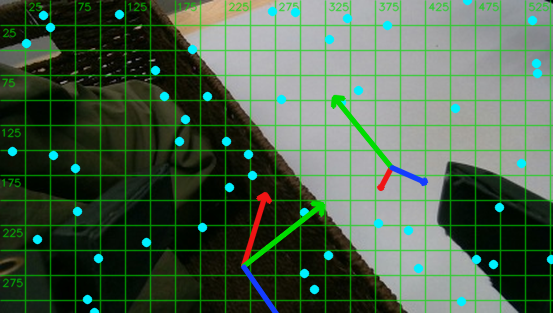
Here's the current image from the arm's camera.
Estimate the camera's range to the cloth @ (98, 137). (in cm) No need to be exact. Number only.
17
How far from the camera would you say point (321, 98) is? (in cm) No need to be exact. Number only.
34
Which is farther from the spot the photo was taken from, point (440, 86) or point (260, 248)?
point (440, 86)
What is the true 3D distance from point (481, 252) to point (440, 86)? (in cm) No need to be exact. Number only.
34
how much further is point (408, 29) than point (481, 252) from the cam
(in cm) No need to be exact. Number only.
35
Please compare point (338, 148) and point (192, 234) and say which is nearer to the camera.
point (192, 234)
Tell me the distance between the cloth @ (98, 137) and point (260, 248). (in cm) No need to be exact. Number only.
14
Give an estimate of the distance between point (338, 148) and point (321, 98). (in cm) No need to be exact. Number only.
7
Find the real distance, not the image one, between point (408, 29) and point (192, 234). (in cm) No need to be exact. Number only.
42
